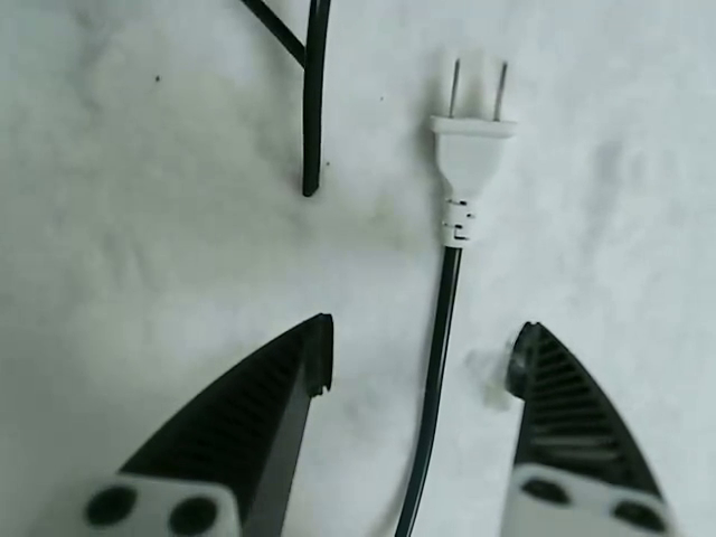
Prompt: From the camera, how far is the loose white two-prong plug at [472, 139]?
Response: 0.152 m.

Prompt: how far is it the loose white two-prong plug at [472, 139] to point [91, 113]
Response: 0.117 m.

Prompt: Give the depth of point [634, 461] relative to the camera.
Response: 0.085 m.

